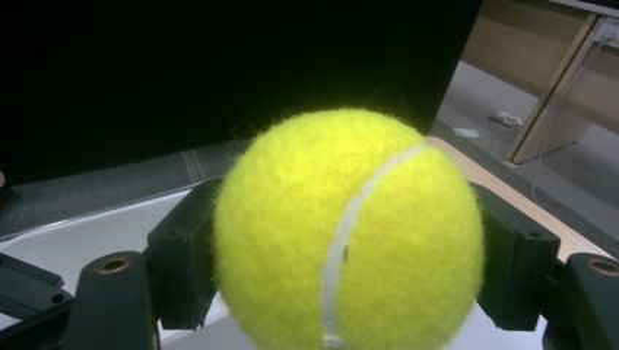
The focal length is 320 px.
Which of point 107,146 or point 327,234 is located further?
point 107,146

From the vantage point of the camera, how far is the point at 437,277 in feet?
0.210

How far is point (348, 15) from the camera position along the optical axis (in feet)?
3.851

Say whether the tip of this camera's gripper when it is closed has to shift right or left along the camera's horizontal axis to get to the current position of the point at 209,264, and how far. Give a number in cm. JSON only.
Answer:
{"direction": "left", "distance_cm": 3.2}

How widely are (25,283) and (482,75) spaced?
9.067ft

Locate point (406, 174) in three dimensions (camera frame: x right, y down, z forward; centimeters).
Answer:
(2.0, 0.0, 6.5)

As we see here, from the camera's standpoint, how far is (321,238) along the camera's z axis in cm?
6.0

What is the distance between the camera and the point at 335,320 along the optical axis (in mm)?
62

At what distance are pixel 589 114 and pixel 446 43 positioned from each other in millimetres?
678

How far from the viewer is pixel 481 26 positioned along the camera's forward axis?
151.9cm

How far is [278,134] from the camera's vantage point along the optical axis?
0.072m

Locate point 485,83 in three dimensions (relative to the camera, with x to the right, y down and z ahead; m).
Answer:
(1.256, -0.648, 2.248)

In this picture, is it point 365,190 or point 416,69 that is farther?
point 416,69

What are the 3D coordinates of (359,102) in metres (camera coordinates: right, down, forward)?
(0.237, -0.335, 1.479)

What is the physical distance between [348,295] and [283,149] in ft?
0.105

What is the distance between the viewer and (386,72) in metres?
1.335

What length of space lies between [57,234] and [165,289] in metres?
0.167

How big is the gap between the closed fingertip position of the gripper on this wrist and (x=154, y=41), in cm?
113.1

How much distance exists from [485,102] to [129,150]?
80.39 inches

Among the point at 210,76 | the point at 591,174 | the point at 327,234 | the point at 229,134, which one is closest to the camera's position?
the point at 327,234

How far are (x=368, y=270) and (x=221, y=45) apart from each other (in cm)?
118.9

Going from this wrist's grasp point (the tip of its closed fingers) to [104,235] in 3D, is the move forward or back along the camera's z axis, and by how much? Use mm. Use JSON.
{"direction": "forward", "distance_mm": 86}

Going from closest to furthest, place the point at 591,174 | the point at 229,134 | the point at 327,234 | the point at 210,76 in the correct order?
the point at 327,234
the point at 210,76
the point at 229,134
the point at 591,174

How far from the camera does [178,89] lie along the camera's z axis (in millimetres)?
1151

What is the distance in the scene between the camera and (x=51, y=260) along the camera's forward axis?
190 mm

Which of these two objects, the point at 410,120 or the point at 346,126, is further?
the point at 410,120

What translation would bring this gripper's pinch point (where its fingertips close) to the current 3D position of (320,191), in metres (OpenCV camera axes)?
(-0.007, -0.003, -0.051)
